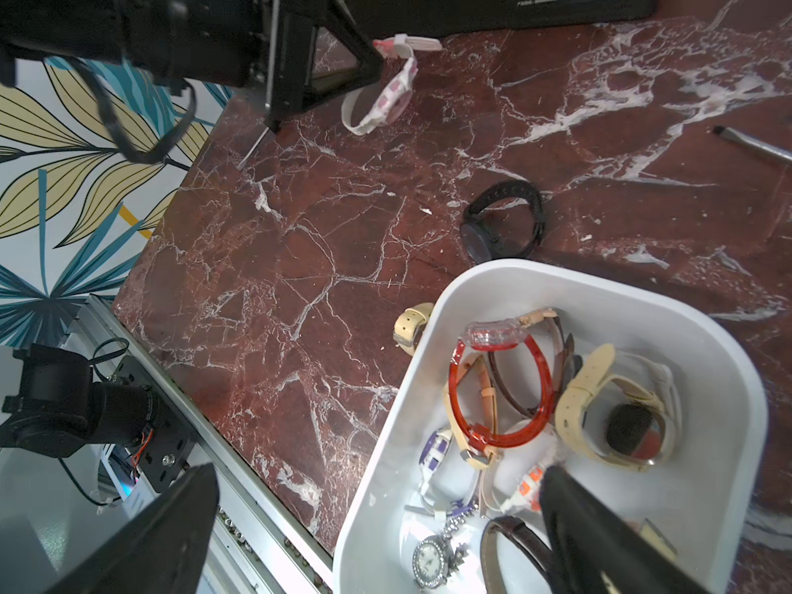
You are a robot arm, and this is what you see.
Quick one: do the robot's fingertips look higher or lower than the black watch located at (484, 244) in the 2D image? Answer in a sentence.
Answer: In the 2D image, the robot's fingertips appear lower than the black watch located at (484, 244).
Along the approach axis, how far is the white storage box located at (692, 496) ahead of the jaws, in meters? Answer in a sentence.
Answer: To be level with the white storage box located at (692, 496), the gripper must still advance 0.060 meters.
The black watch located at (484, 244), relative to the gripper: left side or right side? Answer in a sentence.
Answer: Measured against the claw, the black watch located at (484, 244) lies right.
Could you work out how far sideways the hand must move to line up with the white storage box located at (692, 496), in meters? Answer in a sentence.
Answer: The sideways correction needed to align the end effector with the white storage box located at (692, 496) is 0.181 meters right.
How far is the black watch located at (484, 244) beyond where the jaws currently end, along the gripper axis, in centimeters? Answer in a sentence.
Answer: The remaining forward travel before the fingers are even with the black watch located at (484, 244) is 18.7 centimeters.
